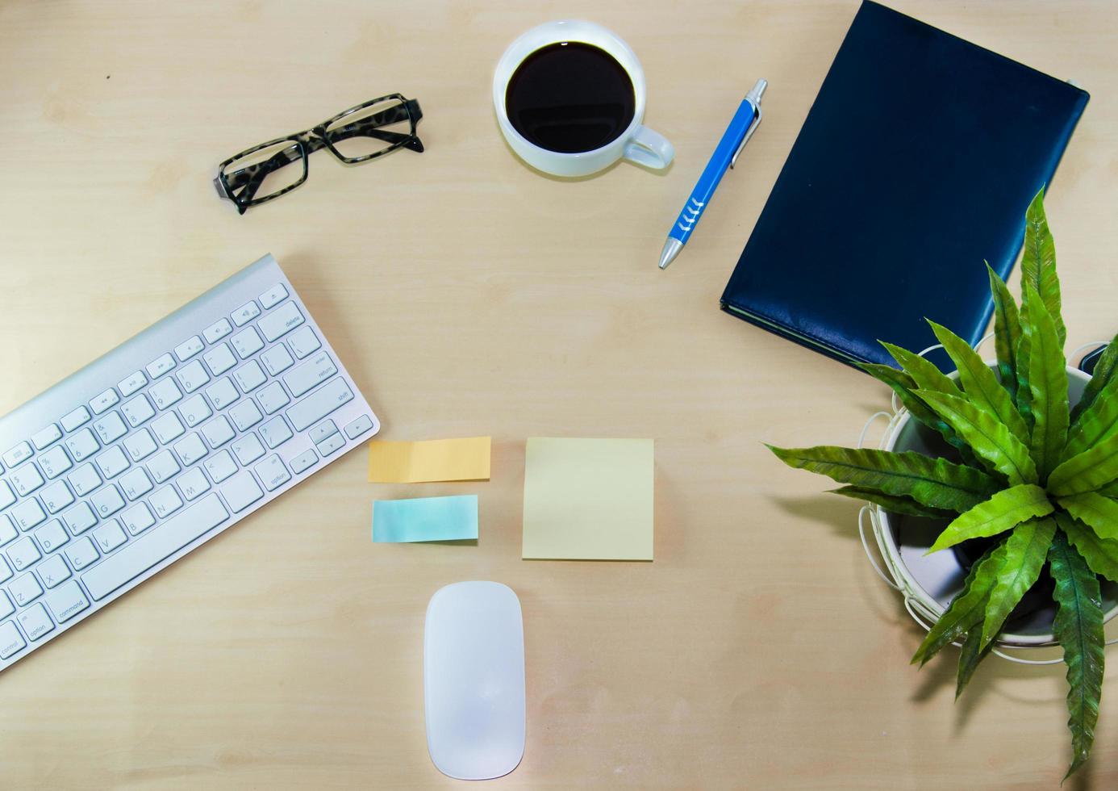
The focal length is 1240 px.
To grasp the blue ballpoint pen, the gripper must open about 0.012 m.
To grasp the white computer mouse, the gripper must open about 0.057 m.
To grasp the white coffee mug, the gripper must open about 0.089 m.
